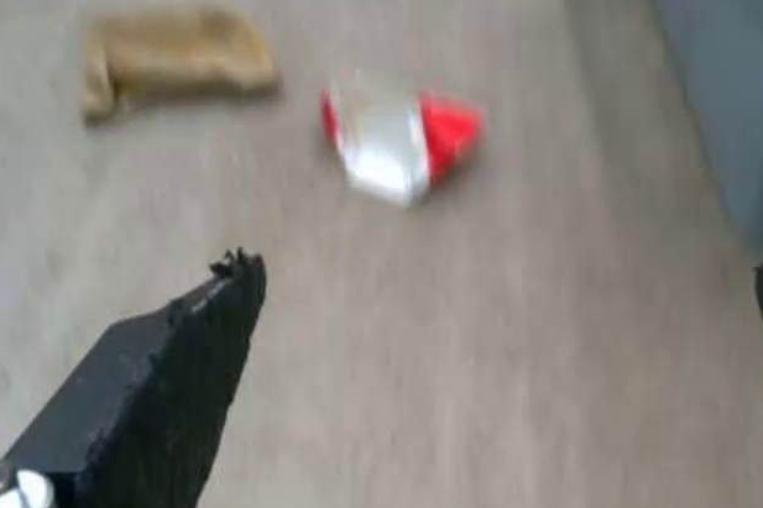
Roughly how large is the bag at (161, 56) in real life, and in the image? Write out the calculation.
True size ≈ 16.3 cm
Endpoints: (83, 70), (262, 39)
Size in the image = √((262 - 83)² + (70 - 39)²) = 182 px
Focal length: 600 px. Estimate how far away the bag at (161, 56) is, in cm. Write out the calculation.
Depth = focal length × true size / size in the image = 600 × 16.3 / 182 = 53.7 cm
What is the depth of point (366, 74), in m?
0.651
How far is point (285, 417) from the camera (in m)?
0.420
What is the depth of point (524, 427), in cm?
43.2
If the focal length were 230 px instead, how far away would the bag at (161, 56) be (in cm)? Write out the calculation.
Depth = focal length × true size / size in the image = 230 × 16.3 / 182 = 20.6 cm
